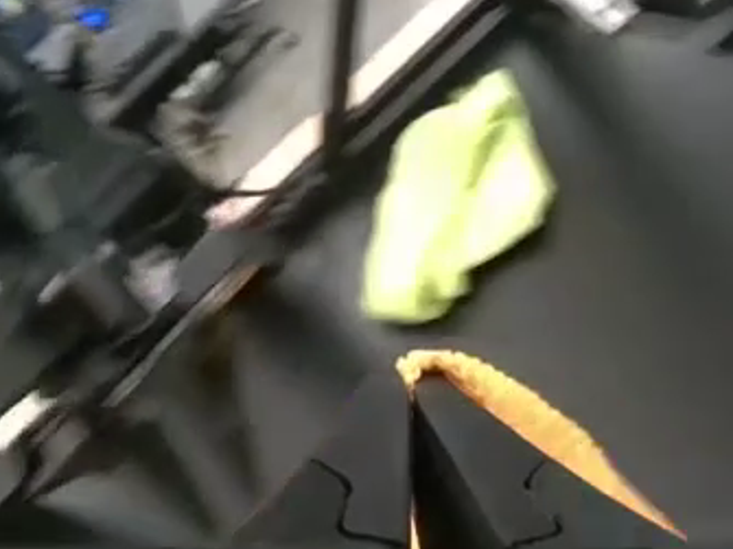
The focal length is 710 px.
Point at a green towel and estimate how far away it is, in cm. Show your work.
Position in the image: (471, 187)
Endpoints: (363, 278), (528, 125)
Size in pixels = √((528 − 363)² + (278 − 125)²) = 225 px
Physical size ≈ 15.5 cm
Depth = focal length × physical size ÷ size in pixels = 710 × 15.5 ÷ 225 = 48.9 cm
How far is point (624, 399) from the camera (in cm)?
33.5
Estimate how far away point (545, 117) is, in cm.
50.9
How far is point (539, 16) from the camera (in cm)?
60.3
